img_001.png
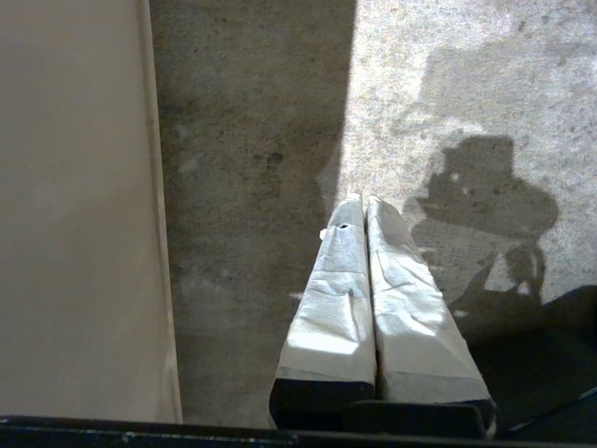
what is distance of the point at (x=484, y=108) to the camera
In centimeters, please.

38.8

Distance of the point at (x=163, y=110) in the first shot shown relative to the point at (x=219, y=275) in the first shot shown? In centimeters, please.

19.8

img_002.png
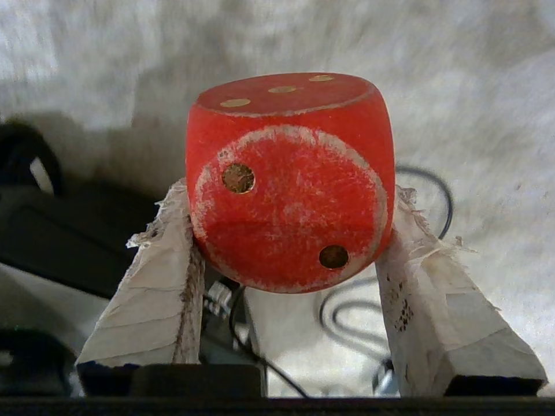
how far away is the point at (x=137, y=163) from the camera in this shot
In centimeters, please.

48.3

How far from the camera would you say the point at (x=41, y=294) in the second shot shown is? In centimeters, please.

27.0

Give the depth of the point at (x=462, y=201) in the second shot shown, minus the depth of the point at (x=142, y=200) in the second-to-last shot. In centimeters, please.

25.7

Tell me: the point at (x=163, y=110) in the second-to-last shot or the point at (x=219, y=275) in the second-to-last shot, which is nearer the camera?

point at (x=163, y=110) in the second-to-last shot

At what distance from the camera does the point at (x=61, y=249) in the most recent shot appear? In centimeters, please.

28.4

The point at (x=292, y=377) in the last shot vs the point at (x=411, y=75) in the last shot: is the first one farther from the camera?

yes

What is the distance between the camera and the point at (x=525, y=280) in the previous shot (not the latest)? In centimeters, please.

45.0

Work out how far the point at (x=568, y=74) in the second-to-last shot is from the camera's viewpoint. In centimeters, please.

36.7

